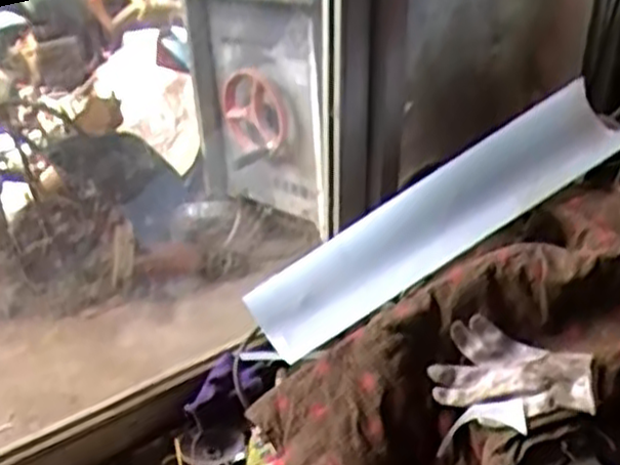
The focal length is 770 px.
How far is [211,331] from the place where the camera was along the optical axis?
142.0 cm

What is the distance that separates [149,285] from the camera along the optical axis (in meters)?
1.084

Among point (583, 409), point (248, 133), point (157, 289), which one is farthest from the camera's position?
point (248, 133)

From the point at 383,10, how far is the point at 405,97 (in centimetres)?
18.7

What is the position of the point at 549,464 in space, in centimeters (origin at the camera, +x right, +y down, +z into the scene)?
(27.8, 26.9, 89.2)

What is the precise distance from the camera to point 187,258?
1273 mm

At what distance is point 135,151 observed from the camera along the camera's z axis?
46.65 inches

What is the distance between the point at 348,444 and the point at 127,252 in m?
0.695

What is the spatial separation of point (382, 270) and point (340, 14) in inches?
14.44

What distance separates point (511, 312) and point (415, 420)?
0.621 ft

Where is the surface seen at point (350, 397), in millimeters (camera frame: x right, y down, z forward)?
(49, 198, 916)

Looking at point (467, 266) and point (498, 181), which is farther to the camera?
point (498, 181)

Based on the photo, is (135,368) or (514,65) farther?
(514,65)

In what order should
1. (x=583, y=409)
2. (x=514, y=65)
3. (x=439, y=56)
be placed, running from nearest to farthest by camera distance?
(x=583, y=409)
(x=439, y=56)
(x=514, y=65)

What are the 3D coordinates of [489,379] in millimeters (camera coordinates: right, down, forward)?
(223, 183, 954)

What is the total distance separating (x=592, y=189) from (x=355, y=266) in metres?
0.366

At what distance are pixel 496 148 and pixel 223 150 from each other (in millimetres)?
622

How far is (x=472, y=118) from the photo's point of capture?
4.776 ft

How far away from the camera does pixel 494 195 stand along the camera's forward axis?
1.107 m

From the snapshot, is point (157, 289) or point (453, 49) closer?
point (157, 289)

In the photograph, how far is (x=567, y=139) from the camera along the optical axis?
1150mm

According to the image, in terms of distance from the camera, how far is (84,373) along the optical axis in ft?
4.304

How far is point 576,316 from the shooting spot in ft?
3.207
